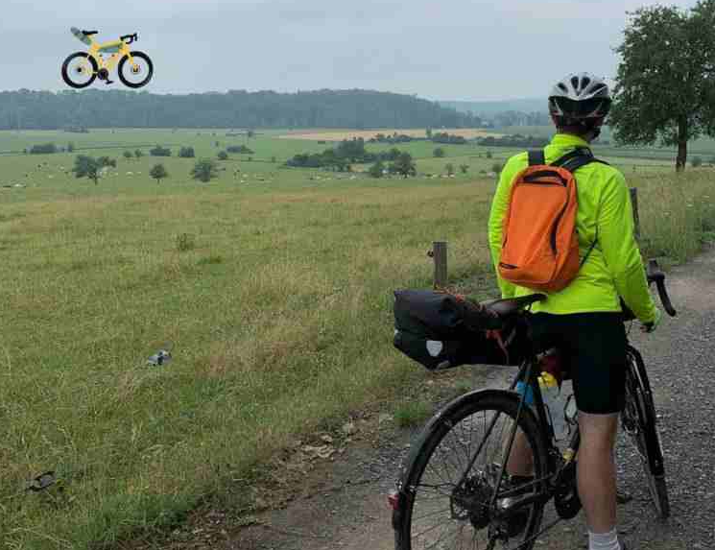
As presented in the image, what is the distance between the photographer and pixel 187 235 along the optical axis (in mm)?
20141

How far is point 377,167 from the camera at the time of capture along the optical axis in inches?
3049

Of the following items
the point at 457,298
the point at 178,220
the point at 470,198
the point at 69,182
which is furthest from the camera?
the point at 69,182

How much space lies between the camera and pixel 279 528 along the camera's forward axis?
13.4 ft

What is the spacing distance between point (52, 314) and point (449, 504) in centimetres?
1020

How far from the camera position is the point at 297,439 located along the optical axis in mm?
5208

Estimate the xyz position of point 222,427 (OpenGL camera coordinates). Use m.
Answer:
(-1.13, -1.27, -5.63)

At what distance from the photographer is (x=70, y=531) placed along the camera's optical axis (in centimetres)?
392

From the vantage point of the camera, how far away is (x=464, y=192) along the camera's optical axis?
3913 cm

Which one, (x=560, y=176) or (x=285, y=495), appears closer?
(x=560, y=176)

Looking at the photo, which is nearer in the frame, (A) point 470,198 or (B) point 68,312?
(B) point 68,312

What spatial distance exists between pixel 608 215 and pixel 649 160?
58395mm

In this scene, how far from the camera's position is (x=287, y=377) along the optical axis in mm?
6975

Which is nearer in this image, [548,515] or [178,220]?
[548,515]

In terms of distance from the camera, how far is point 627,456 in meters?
4.75

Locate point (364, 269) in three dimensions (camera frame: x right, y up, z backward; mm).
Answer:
(134, 114, -13392)

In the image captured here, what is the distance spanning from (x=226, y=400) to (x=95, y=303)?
22.3ft

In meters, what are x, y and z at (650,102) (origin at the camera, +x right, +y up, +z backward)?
(13.25, 7.82, -30.55)

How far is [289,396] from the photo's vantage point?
630 cm

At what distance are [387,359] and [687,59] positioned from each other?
29526mm

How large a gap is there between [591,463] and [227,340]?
5.96 metres

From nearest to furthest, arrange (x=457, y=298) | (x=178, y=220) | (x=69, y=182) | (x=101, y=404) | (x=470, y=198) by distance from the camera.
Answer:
(x=457, y=298), (x=101, y=404), (x=178, y=220), (x=470, y=198), (x=69, y=182)

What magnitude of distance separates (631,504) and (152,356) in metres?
6.11
